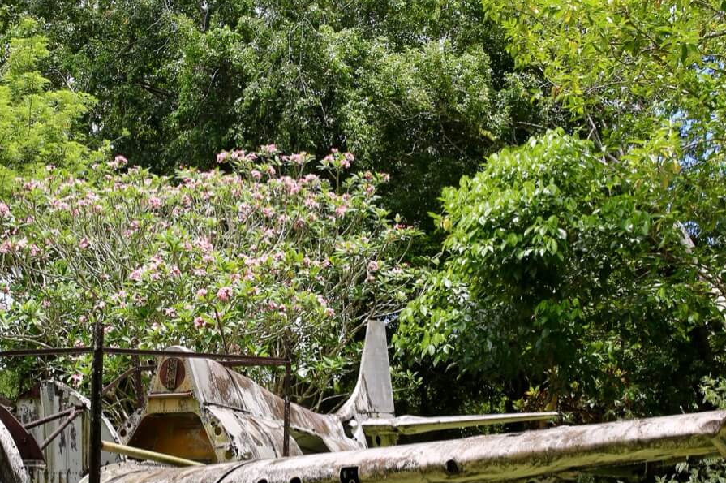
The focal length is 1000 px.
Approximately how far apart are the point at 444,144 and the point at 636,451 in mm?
16637

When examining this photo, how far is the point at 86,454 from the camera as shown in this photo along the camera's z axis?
716 centimetres

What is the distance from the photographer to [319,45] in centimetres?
2056

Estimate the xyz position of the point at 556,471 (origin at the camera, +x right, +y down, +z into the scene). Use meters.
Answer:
(0.97, 1.16, 5.10)

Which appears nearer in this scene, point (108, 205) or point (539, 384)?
point (108, 205)

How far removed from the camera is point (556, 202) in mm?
14640

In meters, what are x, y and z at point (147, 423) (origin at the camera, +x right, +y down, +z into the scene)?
(-1.76, 1.48, 7.98)

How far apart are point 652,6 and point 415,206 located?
26.4 ft

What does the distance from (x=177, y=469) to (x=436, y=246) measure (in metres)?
14.9

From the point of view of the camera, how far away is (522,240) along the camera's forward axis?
47.7ft

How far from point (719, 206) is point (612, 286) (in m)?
1.82

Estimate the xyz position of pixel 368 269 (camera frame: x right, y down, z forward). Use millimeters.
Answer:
(66, 445, 15308)

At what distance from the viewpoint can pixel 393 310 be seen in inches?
688

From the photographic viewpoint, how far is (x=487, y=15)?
18.3 meters

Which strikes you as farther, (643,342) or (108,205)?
(643,342)

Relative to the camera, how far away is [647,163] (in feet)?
46.0

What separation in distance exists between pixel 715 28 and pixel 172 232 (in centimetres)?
728

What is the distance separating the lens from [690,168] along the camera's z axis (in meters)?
14.5

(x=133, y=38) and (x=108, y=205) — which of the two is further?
(x=133, y=38)

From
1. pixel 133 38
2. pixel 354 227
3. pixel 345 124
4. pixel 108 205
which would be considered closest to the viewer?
pixel 108 205

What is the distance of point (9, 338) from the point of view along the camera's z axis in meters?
13.3

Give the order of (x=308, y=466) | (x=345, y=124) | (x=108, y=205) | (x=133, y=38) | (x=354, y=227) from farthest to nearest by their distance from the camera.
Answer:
(x=133, y=38) → (x=345, y=124) → (x=354, y=227) → (x=108, y=205) → (x=308, y=466)

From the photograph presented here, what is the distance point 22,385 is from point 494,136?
400 inches
